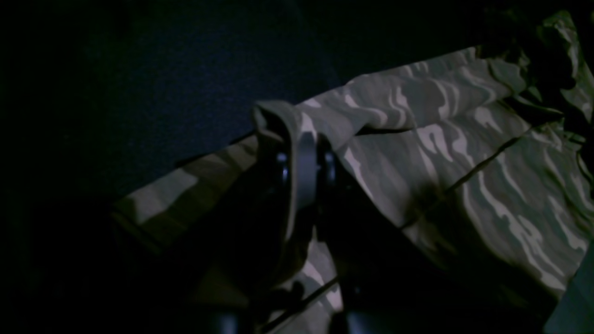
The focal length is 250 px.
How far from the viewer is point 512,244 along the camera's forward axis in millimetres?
233

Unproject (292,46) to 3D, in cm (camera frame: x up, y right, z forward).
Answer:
(11.3, -0.9, 23.0)

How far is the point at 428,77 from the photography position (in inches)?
10.11

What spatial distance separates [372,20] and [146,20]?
21.7 centimetres

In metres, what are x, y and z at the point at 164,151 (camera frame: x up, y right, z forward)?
(0.012, -0.093, 0.170)

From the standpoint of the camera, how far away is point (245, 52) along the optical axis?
0.212 meters

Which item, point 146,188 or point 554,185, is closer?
point 146,188

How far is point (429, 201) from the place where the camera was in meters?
0.220

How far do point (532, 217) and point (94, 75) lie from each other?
0.403 meters

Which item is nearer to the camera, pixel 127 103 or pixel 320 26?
pixel 127 103

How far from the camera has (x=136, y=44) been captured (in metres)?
0.184

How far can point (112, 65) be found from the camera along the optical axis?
6.87 inches

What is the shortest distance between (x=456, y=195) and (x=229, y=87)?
0.220m

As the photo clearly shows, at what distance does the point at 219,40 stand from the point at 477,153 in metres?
0.267

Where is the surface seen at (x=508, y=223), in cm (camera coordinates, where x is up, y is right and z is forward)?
(-5.2, 19.9, 24.1)

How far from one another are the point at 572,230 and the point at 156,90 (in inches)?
16.80

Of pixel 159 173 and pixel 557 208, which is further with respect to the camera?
pixel 557 208

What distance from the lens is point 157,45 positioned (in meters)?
0.189

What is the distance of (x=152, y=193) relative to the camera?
15.5 centimetres

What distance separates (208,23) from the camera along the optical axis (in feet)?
0.683

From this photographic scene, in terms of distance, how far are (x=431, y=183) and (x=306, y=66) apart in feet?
0.503
